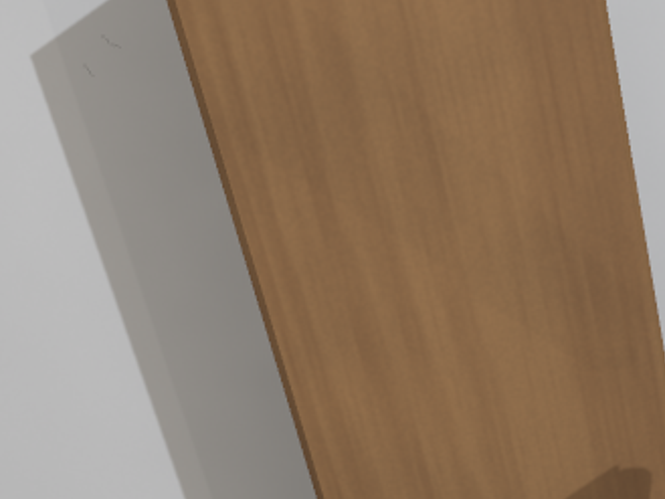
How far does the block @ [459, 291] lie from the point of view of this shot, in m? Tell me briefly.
About 0.143m from the camera.

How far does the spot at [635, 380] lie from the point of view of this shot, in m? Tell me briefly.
About 0.149m from the camera.

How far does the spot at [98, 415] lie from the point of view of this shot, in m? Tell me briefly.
About 0.192m from the camera.

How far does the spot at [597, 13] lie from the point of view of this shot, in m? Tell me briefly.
About 0.132m from the camera.

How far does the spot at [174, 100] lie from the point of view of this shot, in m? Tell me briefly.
About 0.175m from the camera.

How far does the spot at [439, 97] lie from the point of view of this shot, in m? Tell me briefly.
About 0.135m from the camera.

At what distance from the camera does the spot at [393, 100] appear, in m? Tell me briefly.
0.134m from the camera.

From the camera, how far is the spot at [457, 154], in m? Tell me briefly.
That's 0.137m.

